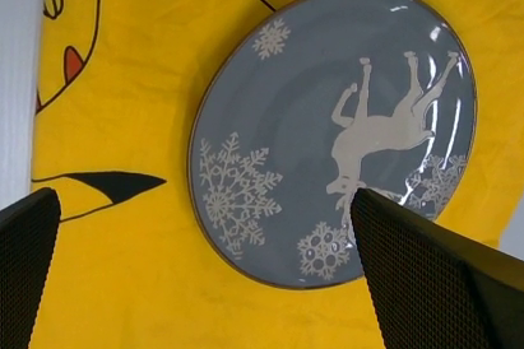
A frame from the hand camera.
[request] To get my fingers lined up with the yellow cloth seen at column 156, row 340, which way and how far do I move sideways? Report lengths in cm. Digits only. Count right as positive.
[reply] -3.9
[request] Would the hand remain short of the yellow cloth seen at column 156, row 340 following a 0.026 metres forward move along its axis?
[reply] yes
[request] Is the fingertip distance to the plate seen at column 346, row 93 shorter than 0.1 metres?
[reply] no
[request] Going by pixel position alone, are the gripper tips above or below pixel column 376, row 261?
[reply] above
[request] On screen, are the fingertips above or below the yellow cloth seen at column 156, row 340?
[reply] above
